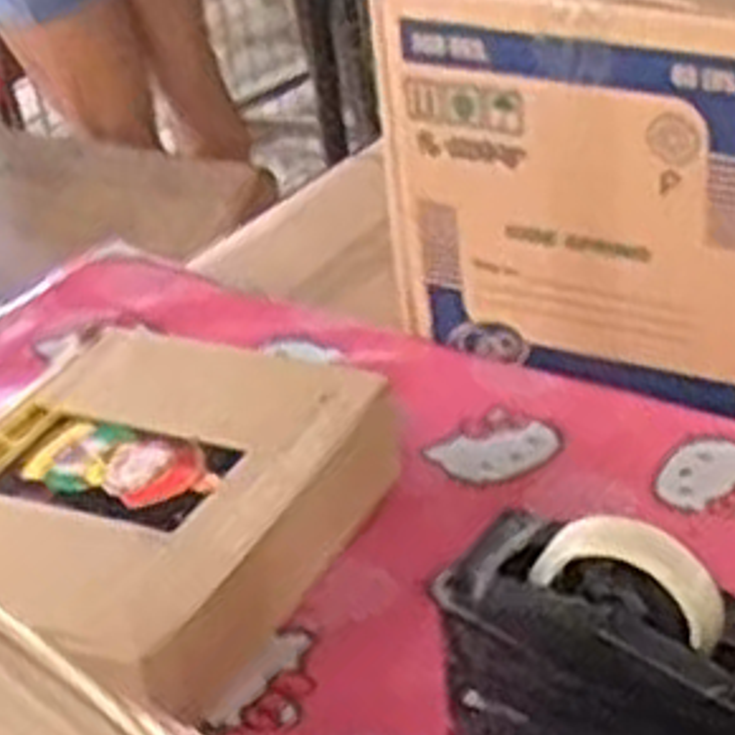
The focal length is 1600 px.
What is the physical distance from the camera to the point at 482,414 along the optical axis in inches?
40.72

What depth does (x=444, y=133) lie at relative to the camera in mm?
1017

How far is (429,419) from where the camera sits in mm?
1033

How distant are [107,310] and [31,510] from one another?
35.1 centimetres

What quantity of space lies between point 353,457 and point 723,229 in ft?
0.848

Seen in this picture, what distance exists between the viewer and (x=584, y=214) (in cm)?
99.5

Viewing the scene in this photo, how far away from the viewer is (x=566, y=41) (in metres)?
0.943

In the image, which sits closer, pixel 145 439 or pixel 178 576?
pixel 178 576

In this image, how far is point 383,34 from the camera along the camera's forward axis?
1004 millimetres

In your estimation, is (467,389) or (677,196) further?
(467,389)

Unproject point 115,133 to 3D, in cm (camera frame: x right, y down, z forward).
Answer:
(-32.4, -30.3, 216.3)

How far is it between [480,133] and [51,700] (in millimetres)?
613

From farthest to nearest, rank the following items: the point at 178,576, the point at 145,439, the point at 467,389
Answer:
1. the point at 467,389
2. the point at 145,439
3. the point at 178,576

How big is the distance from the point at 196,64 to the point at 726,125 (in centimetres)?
149.6

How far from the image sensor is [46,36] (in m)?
2.133

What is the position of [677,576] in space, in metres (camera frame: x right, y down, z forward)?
(0.141, 0.095, 0.715)

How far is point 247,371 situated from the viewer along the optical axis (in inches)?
37.97

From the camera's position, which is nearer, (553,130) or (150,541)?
(150,541)

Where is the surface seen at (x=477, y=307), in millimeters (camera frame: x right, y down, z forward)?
(74, -40, 1080)

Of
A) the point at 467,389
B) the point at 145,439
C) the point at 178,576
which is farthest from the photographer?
the point at 467,389

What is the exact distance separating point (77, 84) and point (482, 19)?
127.6 cm

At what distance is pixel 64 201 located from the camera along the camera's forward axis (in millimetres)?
1928

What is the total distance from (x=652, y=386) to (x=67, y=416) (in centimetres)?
37.0
